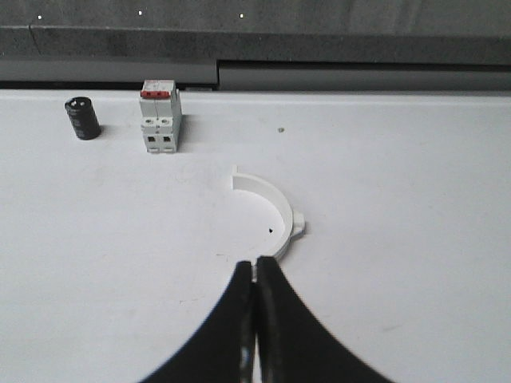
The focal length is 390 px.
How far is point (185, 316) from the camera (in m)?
0.335
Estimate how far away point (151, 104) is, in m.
0.441
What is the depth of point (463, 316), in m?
0.342
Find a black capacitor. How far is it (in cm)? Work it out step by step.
Pixel: (78, 107)
Endpoints: (75, 97), (90, 139)
Span in pixels = √((90 - 75)² + (139 - 97)²) = 45 px
Actual span ≈ 5.2 cm
Distance = focal length · actual span / span in pixels = 390 · 5.2 / 45 = 45.1 cm
